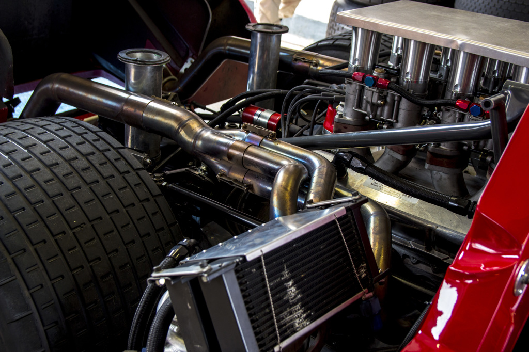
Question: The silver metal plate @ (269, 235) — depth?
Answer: about 1.30m

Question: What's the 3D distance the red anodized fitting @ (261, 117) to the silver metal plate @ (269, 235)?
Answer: about 0.86m

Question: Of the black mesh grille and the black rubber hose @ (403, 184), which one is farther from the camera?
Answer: the black rubber hose

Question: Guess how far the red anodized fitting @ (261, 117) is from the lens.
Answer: about 2.11m

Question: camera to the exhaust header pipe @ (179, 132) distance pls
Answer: about 1.79m

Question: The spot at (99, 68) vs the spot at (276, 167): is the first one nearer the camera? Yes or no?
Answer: no

